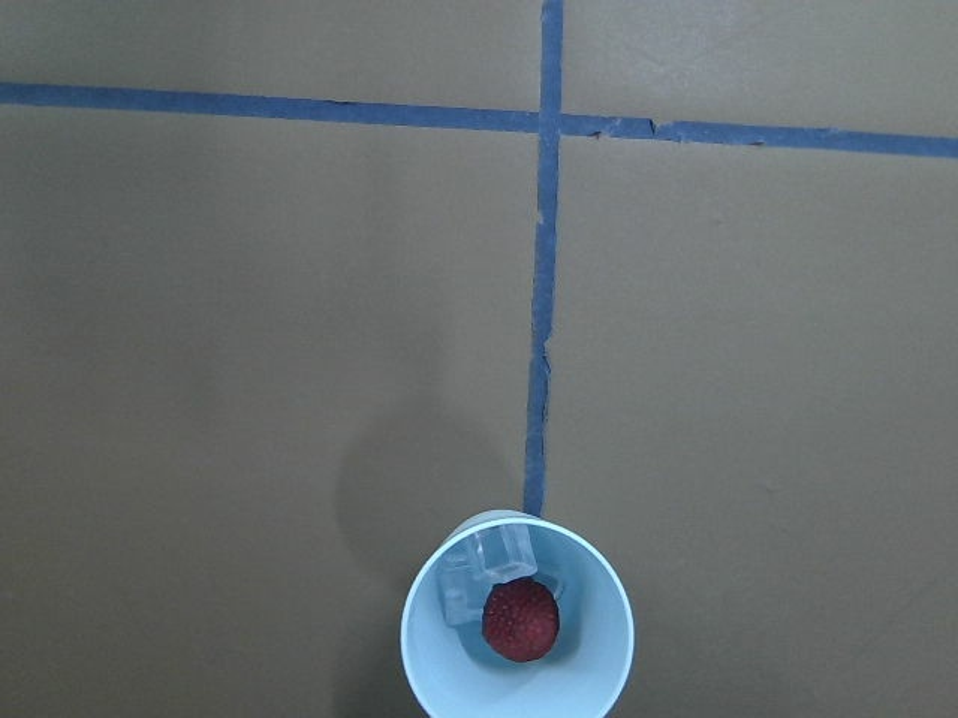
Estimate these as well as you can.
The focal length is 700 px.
the strawberry seen at x=520, y=614 real width (meters): 0.03
Euclidean the cup seen at x=577, y=687–the strawberry seen at x=520, y=614 (meters): 0.04
lens-to-strawberry seen at x=520, y=614 distance (meters): 0.29
the cup seen at x=577, y=687 depth (meters): 0.26
